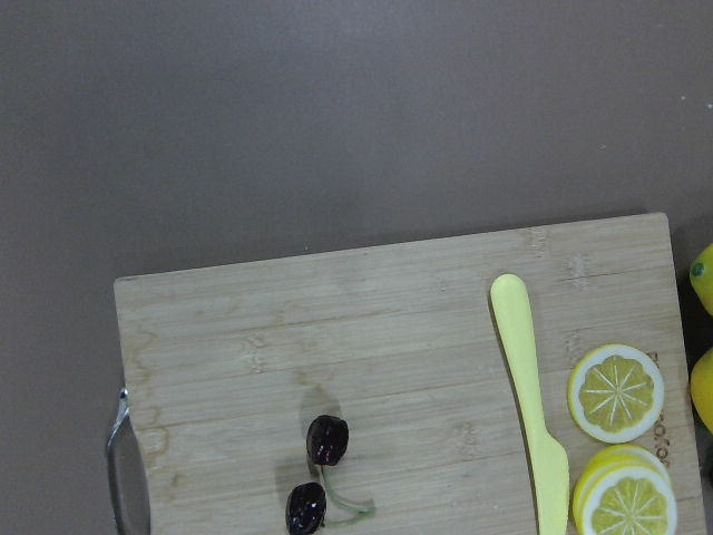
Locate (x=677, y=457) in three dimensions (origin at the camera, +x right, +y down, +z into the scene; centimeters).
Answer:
(19.5, 11.7, 31.2)

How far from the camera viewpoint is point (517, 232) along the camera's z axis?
30.9 cm

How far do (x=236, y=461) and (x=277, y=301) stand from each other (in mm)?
94

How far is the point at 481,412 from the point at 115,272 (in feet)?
0.758

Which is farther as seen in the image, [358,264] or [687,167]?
[687,167]

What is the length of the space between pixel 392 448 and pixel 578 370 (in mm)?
119

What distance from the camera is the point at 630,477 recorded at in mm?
294

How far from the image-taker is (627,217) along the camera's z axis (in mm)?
314

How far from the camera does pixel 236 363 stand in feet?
0.963

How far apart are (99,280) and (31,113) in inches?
4.16

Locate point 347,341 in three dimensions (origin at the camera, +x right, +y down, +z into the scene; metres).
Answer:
(-0.006, 0.044, 0.299)

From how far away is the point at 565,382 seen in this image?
12.11 inches

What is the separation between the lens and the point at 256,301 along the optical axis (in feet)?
0.970

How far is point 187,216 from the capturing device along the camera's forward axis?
1.009 feet

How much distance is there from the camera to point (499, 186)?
0.324 m

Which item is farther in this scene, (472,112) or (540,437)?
(472,112)

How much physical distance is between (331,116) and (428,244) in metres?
0.099

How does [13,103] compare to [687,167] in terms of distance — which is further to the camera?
[687,167]

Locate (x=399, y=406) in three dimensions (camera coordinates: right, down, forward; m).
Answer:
(0.024, 0.082, 0.300)

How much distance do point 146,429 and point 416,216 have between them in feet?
0.654

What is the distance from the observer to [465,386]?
304mm
